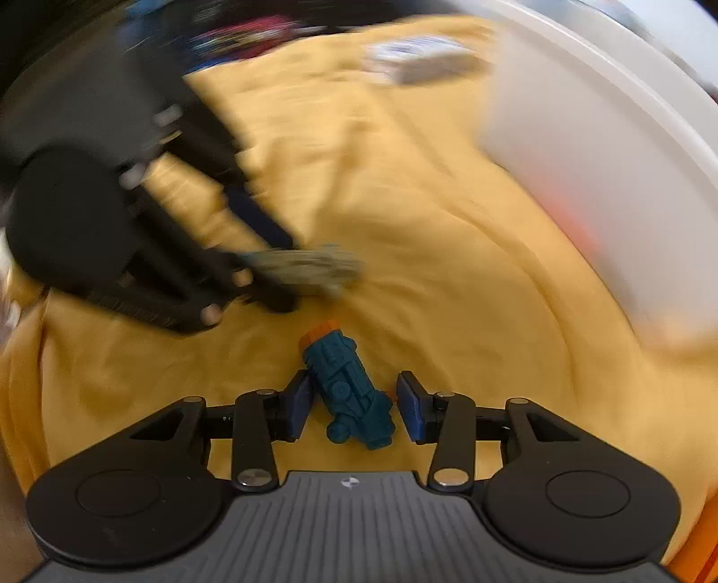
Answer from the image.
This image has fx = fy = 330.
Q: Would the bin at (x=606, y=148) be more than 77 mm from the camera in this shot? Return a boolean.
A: true
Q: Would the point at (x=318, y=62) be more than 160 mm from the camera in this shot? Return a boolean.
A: true
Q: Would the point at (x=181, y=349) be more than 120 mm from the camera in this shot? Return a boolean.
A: true
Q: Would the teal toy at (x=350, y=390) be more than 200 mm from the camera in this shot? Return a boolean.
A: false
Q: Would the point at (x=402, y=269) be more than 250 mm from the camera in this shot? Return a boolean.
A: false
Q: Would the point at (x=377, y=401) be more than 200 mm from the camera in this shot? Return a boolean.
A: false
